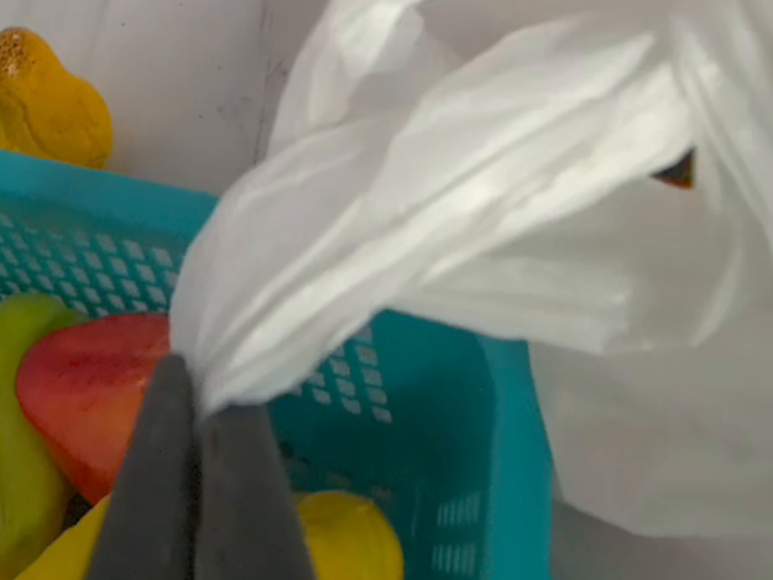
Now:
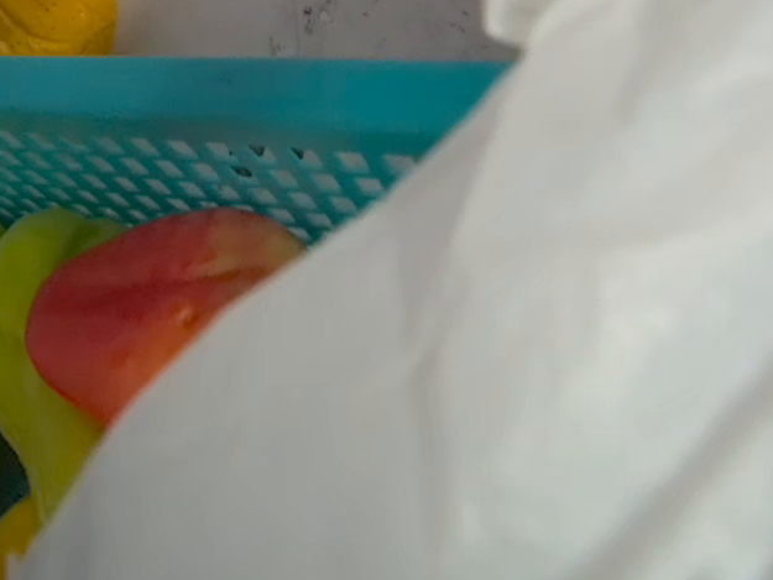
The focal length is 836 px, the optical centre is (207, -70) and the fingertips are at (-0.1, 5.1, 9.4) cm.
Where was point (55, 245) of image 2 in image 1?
[41, 318]
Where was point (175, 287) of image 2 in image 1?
[138, 362]
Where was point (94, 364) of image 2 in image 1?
[71, 408]
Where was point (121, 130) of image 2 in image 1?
[118, 232]
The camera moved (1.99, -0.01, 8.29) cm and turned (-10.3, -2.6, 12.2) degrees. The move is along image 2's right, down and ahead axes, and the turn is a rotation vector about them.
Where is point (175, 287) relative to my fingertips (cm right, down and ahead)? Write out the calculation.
In image 1: (138, 362)
Lens distortion: small, but non-square pixels can throw off triangulation
Depth ≈ 19.6 cm
Right of the camera ≈ -0.7 cm
Down from the camera ≈ 7.8 cm
Offset = (right, down, depth) - fingertips = (-0.7, 7.8, 19.6) - (-0.1, 5.1, 9.4) = (-0.6, 2.7, 10.2) cm
Between the fingers? no
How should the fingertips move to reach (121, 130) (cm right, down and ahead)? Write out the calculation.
In image 1: (118, 232)
Lens distortion: small
Corrected for the turn = (118, 232) rotated by (10.3, 2.6, -12.2) degrees = (206, 79)
Shift in x = 206 - 121 = 85 px
Pixels from centre = 206 - 207 = -1 px
Depth = (focal length * move right - pixels from centre * move ahead) / shift = (836 * 1.99 - (-1) * 8.29) / 85 = (1663.64 - (-8.29)) / 85 = 1671.93 / 85 = 19.7 cm
Right of the camera ≈ -2.0 cm
Down from the camera ≈ 4.4 cm
Offset = (right, down, depth) - fingertips = (-2.0, 4.4, 19.7) - (-0.1, 5.1, 9.4) = (-1.9, -0.7, 10.3) cm
Between the fingers? no
